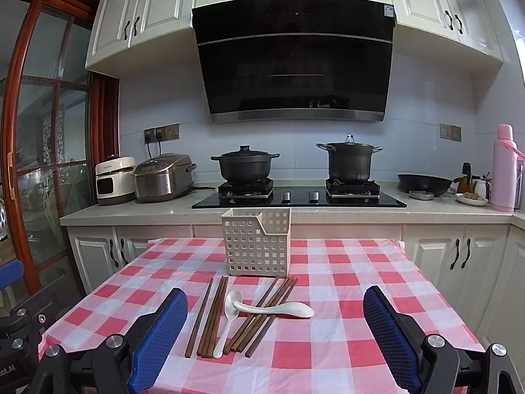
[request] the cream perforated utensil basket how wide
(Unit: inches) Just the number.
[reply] 5.7
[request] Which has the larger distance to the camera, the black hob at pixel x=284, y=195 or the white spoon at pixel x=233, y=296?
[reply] black hob
